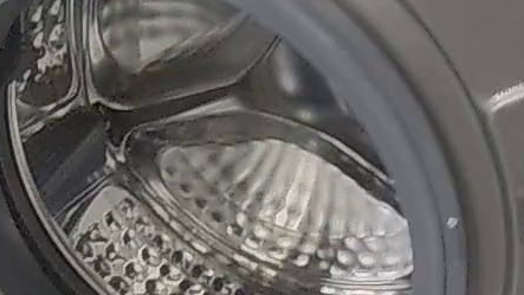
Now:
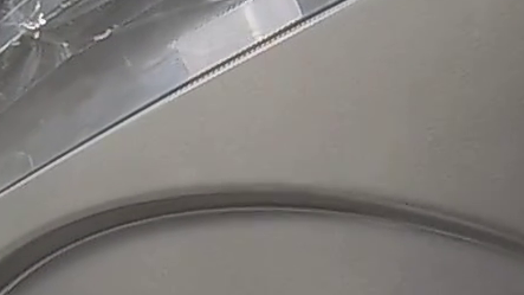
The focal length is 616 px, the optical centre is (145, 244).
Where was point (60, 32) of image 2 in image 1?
out of view
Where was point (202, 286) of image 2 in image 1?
out of view
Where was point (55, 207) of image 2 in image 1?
out of view
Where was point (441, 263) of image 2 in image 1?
out of view
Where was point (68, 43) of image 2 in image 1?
out of view
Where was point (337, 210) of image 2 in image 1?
out of view
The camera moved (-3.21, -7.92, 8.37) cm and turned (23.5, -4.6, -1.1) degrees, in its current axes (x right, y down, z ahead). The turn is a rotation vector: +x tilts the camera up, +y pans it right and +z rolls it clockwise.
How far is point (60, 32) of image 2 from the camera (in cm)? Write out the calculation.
Match in image 1: out of view, so can't triangulate
Depth ≈ 18.5 cm
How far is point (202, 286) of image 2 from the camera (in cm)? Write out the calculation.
Match in image 1: out of view, so can't triangulate
Depth ≈ 19.1 cm
